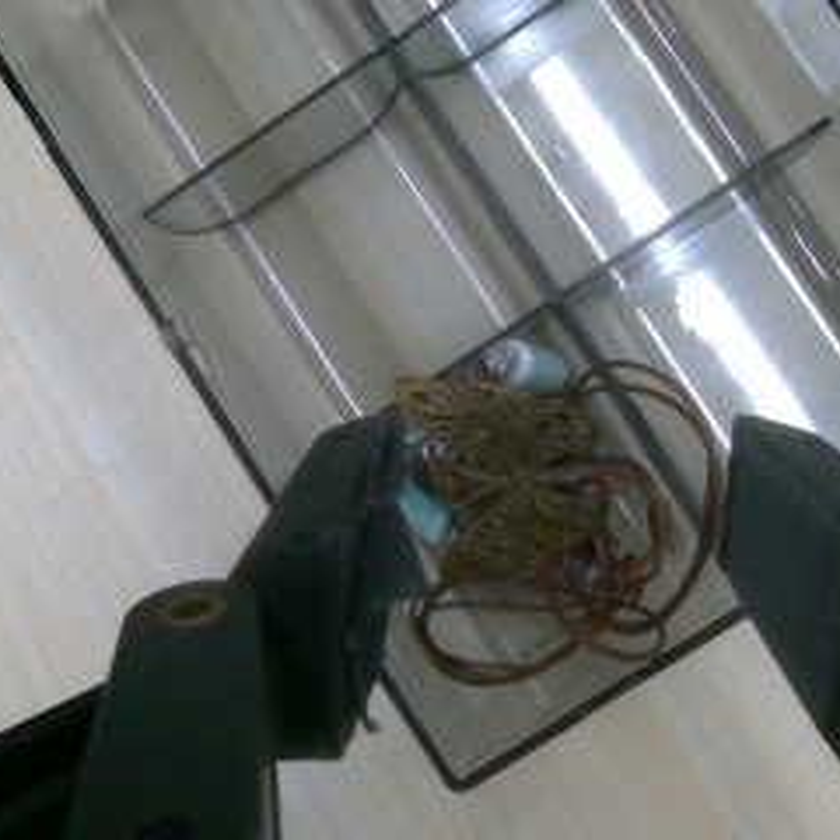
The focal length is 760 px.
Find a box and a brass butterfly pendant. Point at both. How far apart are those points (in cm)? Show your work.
Box: at (768, 197), depth ≈ 16.7 cm
Brass butterfly pendant: at (512, 467), depth ≈ 14.6 cm
Offset across the image ≈ 8.1 cm
Depth offset = 16.7 − 14.6 = 2.1 cm
Distance = √(offset across the image² + depth offset²) = √(8.1² + 2.1²) = 8.4 cm
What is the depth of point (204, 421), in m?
0.175
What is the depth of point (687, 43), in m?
0.168
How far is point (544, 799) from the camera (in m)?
0.171
